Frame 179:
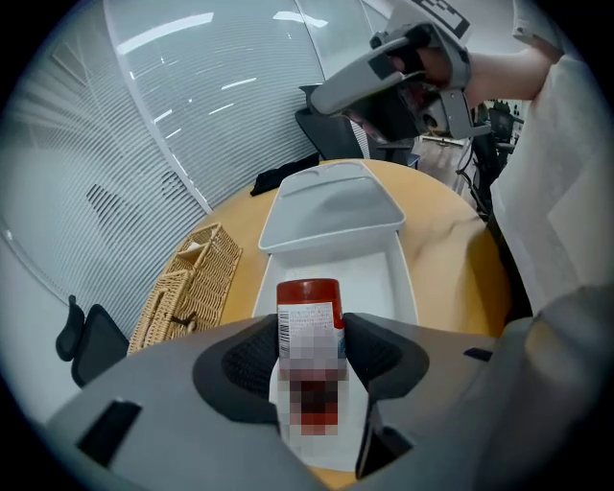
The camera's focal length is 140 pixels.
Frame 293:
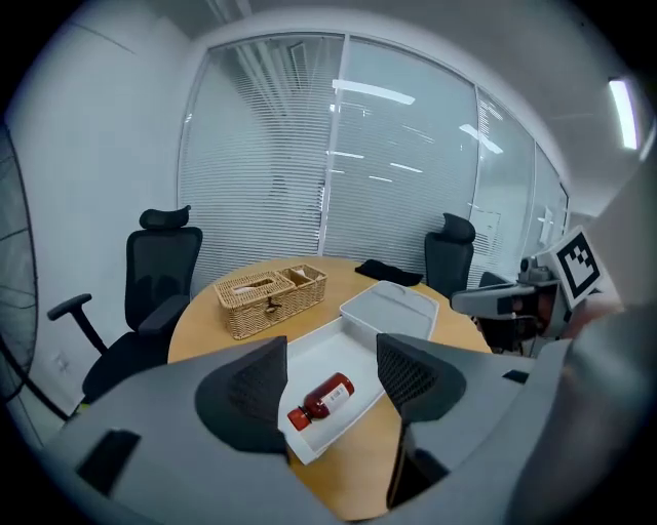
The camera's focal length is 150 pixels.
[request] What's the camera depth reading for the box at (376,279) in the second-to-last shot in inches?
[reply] The range from the camera to the box at (376,279) in the second-to-last shot is 7.1 inches.
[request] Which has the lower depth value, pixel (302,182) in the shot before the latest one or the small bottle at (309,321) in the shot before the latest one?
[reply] Pixel (302,182) in the shot before the latest one and the small bottle at (309,321) in the shot before the latest one differ in depth, and the closer of them is the small bottle at (309,321) in the shot before the latest one.
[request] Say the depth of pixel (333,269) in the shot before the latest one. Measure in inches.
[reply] Measured from the camera, pixel (333,269) in the shot before the latest one is 8.3 inches away.
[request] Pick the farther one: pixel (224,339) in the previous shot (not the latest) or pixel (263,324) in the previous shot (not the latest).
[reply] As for pixel (224,339) in the previous shot (not the latest) and pixel (263,324) in the previous shot (not the latest), the farther away is pixel (263,324) in the previous shot (not the latest).
